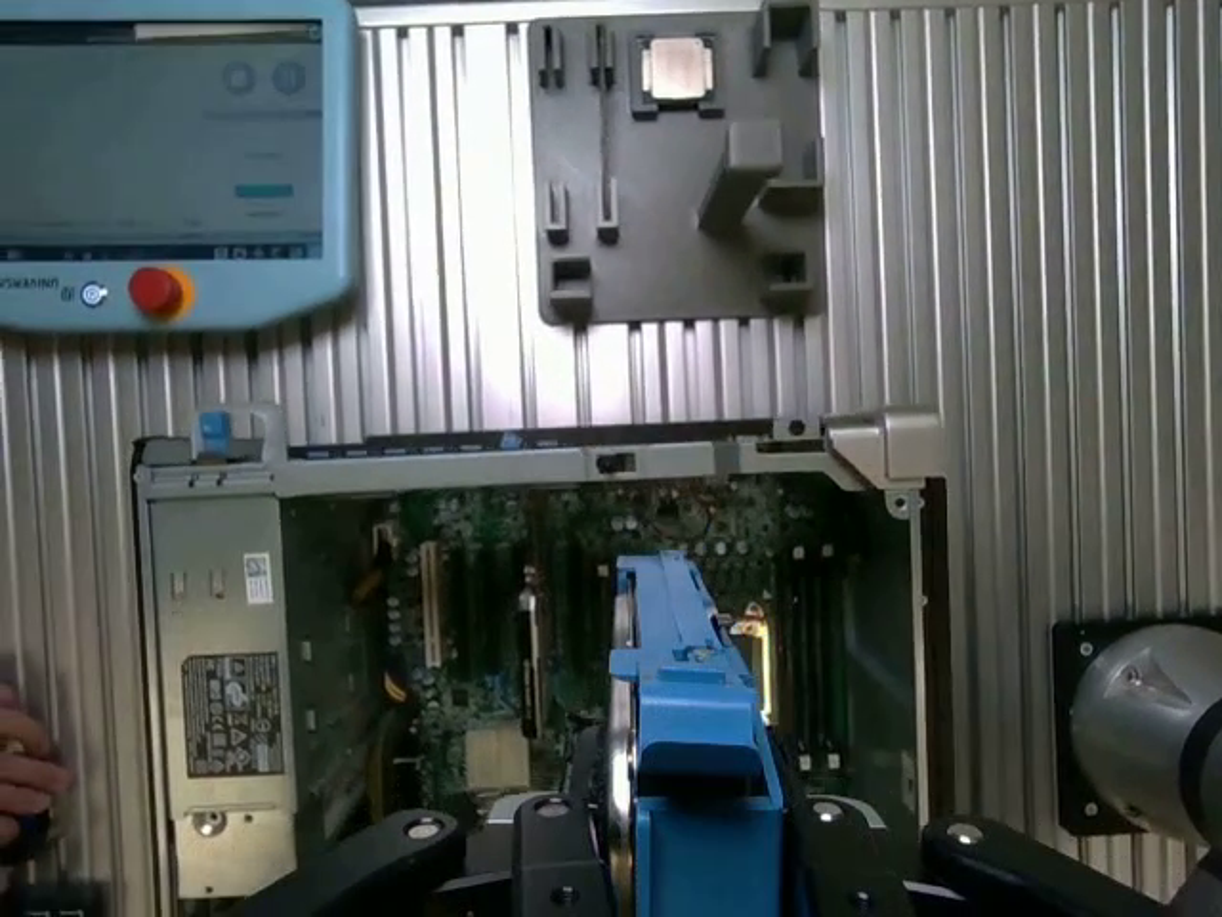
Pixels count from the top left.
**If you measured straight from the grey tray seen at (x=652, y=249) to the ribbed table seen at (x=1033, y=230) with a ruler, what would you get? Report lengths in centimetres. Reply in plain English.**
In the real scene, the grey tray seen at (x=652, y=249) and the ribbed table seen at (x=1033, y=230) are separated by 28.3 cm, point to point.

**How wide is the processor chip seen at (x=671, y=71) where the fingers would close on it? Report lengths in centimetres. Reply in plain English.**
Side to side, the width of the processor chip seen at (x=671, y=71) is about 4.8 cm.

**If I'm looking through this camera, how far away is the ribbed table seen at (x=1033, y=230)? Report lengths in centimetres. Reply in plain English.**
In camera coordinates, the ribbed table seen at (x=1033, y=230) has a depth of 54.9 cm.

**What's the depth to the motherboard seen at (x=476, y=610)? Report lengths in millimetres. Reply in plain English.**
The range from the camera to the motherboard seen at (x=476, y=610) is 531 mm.

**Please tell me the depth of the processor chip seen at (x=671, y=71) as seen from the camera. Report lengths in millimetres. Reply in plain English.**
Relative to the camera, the processor chip seen at (x=671, y=71) sits at a depth of 521 mm.

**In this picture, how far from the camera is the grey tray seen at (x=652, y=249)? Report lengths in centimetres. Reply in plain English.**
From the lens, the grey tray seen at (x=652, y=249) is about 54.0 cm away.

